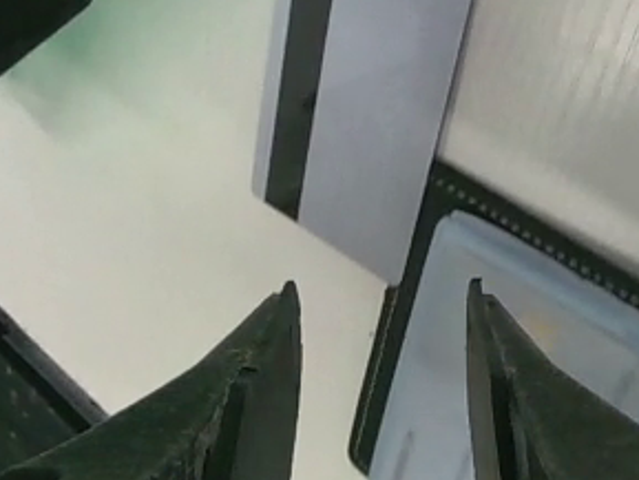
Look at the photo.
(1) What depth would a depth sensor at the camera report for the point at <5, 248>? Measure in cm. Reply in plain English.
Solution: 36.2cm from the camera.
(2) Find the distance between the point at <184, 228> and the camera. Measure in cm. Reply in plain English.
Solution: About 27.3cm.
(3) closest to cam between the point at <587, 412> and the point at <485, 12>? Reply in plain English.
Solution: The point at <587, 412> is closest.
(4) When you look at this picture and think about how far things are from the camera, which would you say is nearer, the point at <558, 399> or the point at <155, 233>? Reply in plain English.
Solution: That would be the point at <558, 399>.
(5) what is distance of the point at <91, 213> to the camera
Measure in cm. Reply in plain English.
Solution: Roughly 30.7cm.
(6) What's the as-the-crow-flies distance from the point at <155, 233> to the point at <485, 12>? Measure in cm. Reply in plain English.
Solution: Around 14.7cm, point to point.
